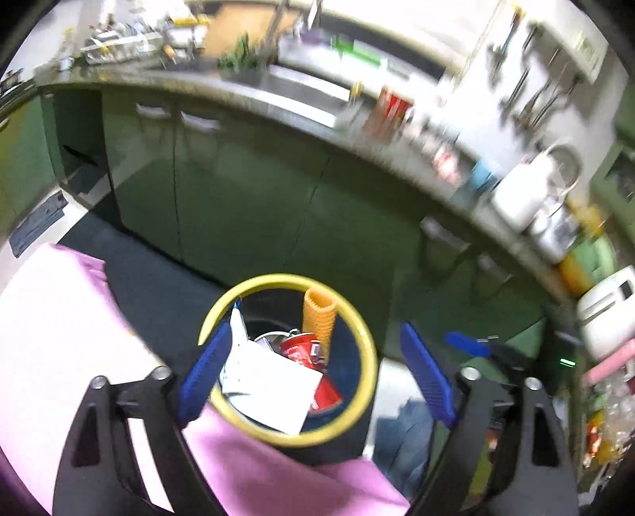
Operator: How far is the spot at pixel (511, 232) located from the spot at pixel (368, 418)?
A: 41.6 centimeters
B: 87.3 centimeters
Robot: B
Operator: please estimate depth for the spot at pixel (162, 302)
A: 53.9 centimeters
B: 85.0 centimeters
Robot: B
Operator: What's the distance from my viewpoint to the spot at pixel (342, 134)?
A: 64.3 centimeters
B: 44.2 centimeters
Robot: B
